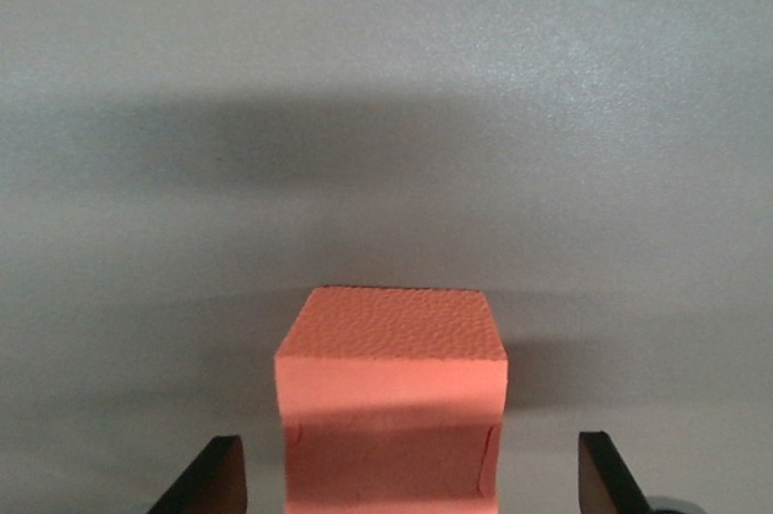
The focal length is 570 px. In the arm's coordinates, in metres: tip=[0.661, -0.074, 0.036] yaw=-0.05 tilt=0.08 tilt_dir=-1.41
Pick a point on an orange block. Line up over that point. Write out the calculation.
Orange block: pixel (393, 372)
Going straight down, the gripper lands at: (413, 445)
Error right in the image ≈ -0.003 m
Error up in the image ≈ 0.030 m
Image right, in the arm's axes = (cos(yaw), sin(yaw)) = (cos(-0.05), sin(-0.05)) = (0.999, -0.050)
Image up, in the arm's axes = (-sin(yaw), cos(yaw)) = (0.050, 0.999)
Move = error right × image right + error up × image up = -0.003 × (0.999, -0.050) + 0.030 × (0.050, 0.999) = (-0.001, 0.030) m
Target = tip + move = (0.661, -0.074) + (-0.001, 0.030) = (0.660, -0.044) m
Distance to move = √((-0.001)² + 0.030²) = 0.030 m
Already lined up (within 0.02 m)? 0.030 ≥ 0.02, so no
